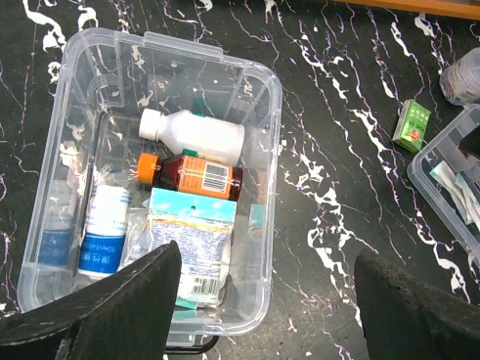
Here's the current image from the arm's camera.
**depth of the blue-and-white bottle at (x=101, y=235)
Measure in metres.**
About 0.334 metres.

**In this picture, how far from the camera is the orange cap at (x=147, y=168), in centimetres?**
About 35.9 centimetres.

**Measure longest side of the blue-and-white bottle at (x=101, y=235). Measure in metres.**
About 0.077 metres.

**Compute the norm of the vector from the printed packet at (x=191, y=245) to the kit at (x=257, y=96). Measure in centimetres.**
About 14.6 centimetres.

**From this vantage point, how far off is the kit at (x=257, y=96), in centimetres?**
About 33.7 centimetres.

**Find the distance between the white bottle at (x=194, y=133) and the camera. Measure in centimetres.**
About 36.9 centimetres.

